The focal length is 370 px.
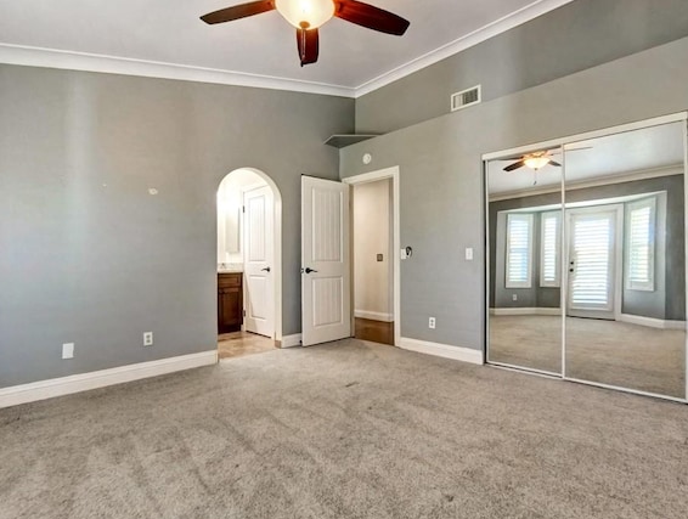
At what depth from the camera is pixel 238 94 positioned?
170 inches

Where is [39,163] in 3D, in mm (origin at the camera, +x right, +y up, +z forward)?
(-2630, 827, 3220)

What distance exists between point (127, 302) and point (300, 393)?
6.33 ft

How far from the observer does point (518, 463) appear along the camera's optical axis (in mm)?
2008

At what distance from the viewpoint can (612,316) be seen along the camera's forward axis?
3304 mm

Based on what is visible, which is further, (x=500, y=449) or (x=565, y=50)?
(x=565, y=50)

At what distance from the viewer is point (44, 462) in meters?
2.09

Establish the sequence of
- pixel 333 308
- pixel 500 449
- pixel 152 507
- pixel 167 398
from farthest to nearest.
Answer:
1. pixel 333 308
2. pixel 167 398
3. pixel 500 449
4. pixel 152 507

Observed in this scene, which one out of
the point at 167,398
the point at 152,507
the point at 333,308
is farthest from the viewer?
the point at 333,308

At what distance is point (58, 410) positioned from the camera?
113 inches

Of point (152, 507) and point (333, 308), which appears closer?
point (152, 507)

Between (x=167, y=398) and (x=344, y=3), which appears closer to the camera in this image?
(x=344, y=3)

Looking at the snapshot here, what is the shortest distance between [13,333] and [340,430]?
2.86 meters

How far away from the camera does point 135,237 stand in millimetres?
3640

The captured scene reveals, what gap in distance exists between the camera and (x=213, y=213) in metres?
4.10

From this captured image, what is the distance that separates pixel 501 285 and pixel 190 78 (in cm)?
390

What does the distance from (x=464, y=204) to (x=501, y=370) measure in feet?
5.63

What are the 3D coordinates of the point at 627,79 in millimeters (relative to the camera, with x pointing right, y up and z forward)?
(2235, 1415, 2991)

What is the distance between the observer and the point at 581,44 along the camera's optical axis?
3411mm

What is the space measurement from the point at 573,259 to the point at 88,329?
14.6 ft

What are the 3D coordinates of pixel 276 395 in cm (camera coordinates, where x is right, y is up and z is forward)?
(-56, -112, 306)

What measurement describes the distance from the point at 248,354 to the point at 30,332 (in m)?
2.05

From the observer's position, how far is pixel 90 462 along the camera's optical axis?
2.07 meters
